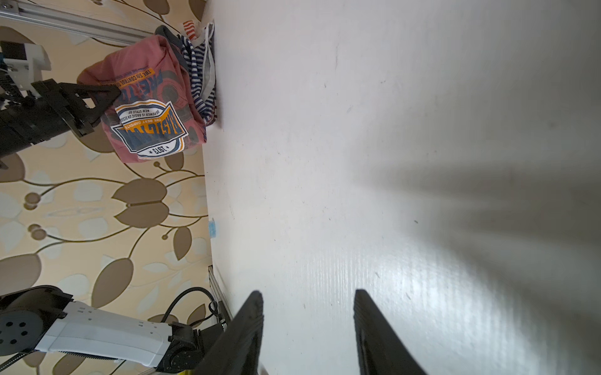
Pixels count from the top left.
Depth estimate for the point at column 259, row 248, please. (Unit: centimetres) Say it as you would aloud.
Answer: Thirty-one centimetres
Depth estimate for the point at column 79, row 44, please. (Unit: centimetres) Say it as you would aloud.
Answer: Fifty-nine centimetres
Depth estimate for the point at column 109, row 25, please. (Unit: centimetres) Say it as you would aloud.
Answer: Fifty-nine centimetres
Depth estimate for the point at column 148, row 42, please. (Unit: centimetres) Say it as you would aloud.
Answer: Thirty-nine centimetres
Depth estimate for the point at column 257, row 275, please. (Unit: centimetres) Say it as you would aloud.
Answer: Thirty-three centimetres
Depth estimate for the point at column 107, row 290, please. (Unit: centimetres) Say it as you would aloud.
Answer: Sixty-six centimetres
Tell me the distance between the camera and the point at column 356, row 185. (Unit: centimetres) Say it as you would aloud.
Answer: Fourteen centimetres
